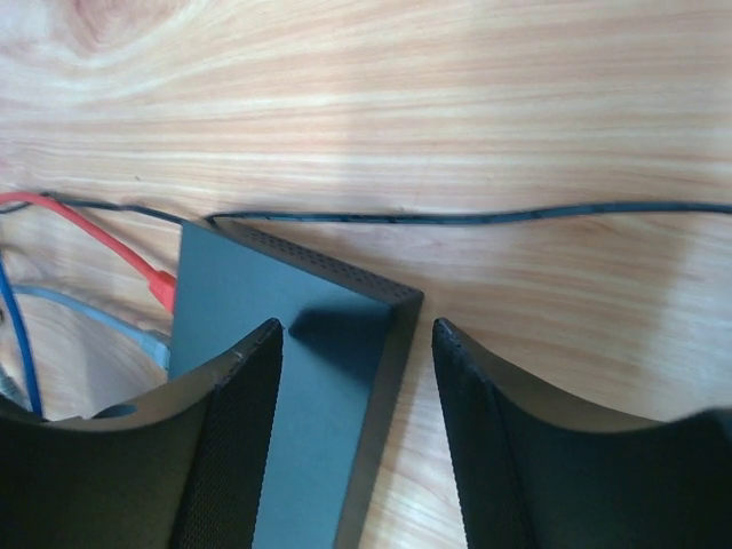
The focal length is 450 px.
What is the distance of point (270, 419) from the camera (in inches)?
5.05

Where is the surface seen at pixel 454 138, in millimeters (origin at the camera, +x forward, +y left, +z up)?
(140, -30, 42)

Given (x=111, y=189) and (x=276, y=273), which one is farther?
(x=111, y=189)

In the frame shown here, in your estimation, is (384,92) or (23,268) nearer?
(384,92)

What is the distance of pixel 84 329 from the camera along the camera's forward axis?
284 millimetres

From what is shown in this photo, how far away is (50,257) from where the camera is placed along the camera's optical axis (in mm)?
297

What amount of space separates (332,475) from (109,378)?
194 millimetres

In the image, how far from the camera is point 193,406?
77mm

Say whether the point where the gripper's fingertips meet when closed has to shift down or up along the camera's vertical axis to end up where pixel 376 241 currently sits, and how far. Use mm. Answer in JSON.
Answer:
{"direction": "up", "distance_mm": 31}

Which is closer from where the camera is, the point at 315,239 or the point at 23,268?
the point at 315,239

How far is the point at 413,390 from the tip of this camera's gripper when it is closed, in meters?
0.031

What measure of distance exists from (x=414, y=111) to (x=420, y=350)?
0.081 m

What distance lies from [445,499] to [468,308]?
0.234ft

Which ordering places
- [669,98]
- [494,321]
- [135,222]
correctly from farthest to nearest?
[135,222] → [494,321] → [669,98]

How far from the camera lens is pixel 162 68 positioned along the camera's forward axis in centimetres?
21.1

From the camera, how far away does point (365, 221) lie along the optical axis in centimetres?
16.1

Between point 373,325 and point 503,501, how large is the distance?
63 millimetres

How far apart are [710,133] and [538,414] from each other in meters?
0.086

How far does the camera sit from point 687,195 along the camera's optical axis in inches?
4.31

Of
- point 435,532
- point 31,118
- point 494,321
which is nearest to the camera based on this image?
point 494,321

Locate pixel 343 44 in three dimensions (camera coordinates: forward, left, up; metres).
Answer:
(0.156, 0.006, 0.081)

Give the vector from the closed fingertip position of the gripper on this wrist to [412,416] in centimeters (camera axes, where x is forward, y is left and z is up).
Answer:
(1.1, -2.0, -3.2)

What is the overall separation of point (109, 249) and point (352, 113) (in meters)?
0.180

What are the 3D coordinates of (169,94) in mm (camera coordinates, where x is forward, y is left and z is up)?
(210, 91, 85)

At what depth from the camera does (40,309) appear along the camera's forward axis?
315mm

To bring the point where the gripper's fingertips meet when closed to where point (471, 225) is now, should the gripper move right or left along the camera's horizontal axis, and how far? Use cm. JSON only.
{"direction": "right", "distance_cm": 3.6}

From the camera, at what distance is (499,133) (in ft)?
0.433
